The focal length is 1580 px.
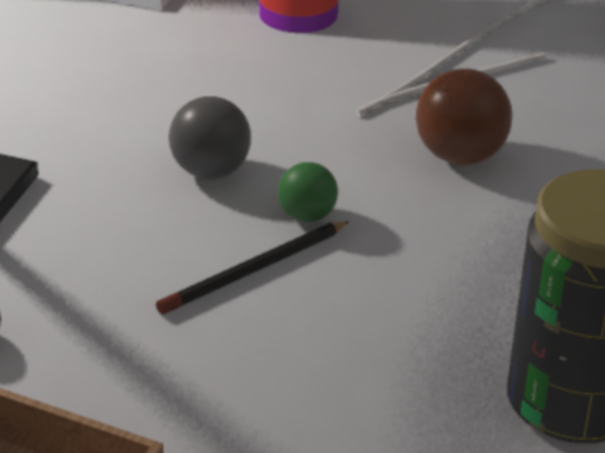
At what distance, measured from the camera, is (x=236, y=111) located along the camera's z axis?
41.76 inches

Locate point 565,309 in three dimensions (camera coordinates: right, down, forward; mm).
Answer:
(137, 43, 830)

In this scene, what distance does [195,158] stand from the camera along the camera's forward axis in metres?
1.05

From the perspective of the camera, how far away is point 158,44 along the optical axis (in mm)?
1229

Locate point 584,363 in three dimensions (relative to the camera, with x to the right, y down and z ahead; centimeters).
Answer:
(15.0, 7.3, 84.5)

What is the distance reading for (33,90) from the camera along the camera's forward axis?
46.08 inches

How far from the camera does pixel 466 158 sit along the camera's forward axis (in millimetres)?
1077

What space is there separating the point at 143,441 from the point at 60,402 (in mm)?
95

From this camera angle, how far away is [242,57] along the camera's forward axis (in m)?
1.22

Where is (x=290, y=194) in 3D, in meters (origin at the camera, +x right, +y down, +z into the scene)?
(-0.008, -0.021, 1.025)

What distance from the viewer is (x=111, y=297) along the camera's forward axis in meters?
0.98

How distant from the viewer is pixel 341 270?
100.7 centimetres

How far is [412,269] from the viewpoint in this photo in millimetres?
1010
